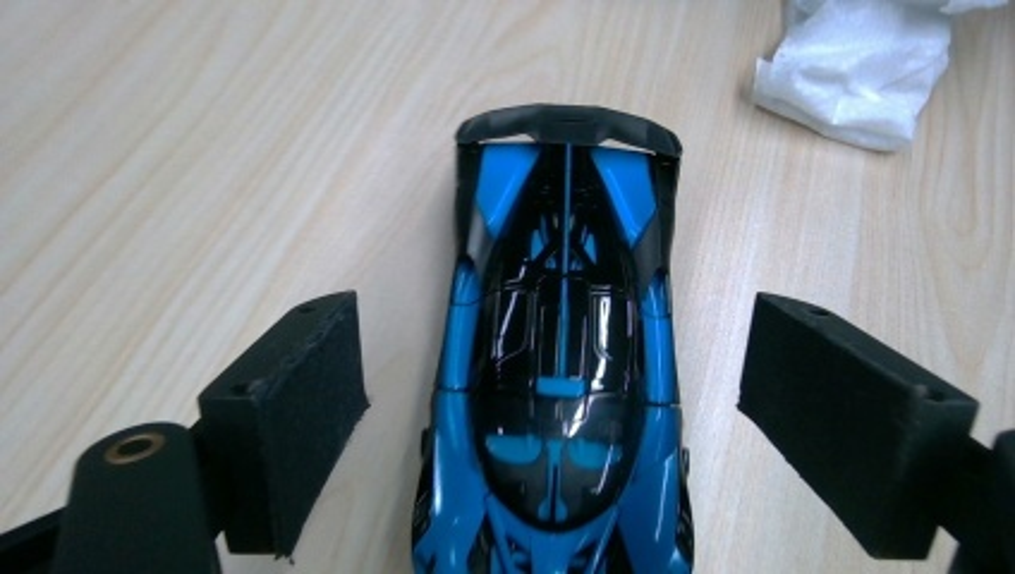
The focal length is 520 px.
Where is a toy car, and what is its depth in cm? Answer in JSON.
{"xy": [551, 496], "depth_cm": 12.4}
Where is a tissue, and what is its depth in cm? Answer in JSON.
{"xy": [848, 77], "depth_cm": 18.7}
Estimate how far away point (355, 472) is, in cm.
14.9
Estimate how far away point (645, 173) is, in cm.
15.4
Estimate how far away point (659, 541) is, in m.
0.12
